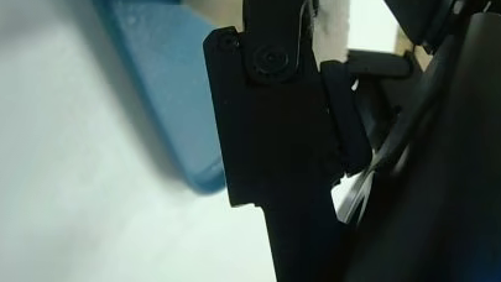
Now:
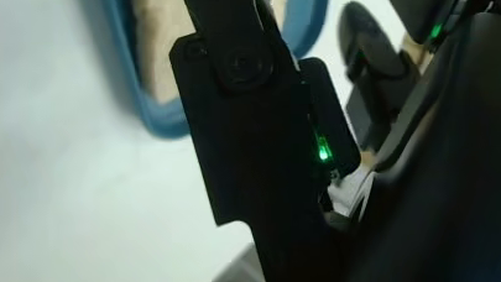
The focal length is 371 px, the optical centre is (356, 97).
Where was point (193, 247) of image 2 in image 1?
out of view
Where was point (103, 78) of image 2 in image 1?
[143, 151]
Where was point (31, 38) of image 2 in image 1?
[74, 134]
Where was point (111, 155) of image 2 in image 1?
[163, 221]
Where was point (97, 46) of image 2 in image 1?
[132, 123]
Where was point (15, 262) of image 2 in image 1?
out of view
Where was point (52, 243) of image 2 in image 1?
out of view
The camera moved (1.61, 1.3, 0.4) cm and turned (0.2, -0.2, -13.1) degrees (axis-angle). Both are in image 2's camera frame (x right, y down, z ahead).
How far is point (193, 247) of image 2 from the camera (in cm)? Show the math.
In image 1: out of view, so can't triangulate
Estimated depth ~ 38.0 cm
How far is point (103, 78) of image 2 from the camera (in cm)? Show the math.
In image 1: (143, 151)
Lens distortion: small
With the camera's turn undone = (143, 151) rotated by (-0.2, 0.2, 13.1) degrees = (138, 103)
Parallax in x = 138 - 103 = 35 px
Pixels from centre = 138 - 356 = -218 px
Depth = (focal length * move right - pixels from centre * move ahead) / parallax = (371 * 1.61 - (-218) * 0.4) / 35 = (597.31 - (-87.2)) / 35 = 684.51 / 35 = 19.6 cm
